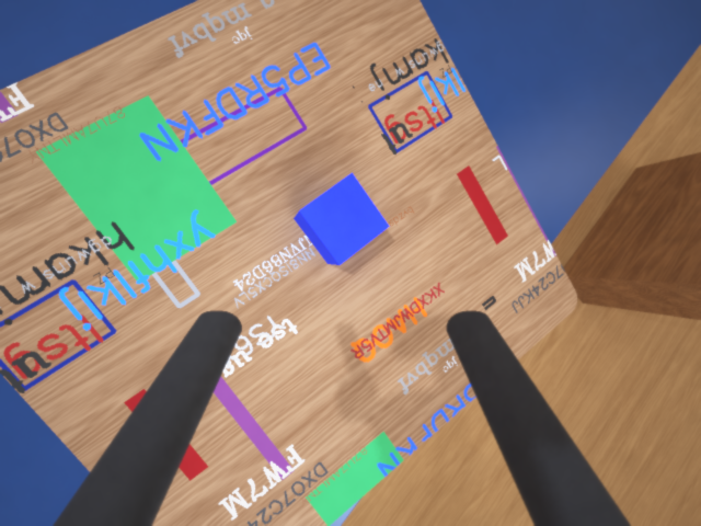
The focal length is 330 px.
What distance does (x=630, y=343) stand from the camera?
1.61 metres

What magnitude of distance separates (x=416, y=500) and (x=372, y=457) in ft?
4.37

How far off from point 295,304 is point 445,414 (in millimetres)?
178

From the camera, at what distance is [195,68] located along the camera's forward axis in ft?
0.83

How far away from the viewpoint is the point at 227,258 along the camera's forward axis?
0.26m

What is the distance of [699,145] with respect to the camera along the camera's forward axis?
1708 millimetres

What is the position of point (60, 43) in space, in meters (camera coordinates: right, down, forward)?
(-0.204, -0.155, 0.233)

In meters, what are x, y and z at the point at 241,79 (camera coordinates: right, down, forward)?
(-0.087, -0.146, 0.262)

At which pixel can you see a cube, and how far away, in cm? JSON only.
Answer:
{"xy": [341, 220], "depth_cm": 23.5}

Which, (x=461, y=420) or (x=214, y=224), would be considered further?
(x=461, y=420)

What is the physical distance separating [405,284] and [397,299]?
1.6 cm

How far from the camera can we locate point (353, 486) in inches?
11.43

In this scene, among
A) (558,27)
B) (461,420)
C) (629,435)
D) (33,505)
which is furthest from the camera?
(629,435)

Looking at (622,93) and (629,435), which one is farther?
(629,435)

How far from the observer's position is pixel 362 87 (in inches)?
11.29

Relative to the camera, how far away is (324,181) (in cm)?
28.0

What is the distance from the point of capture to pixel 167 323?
25.1 centimetres

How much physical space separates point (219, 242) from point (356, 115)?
0.16 meters
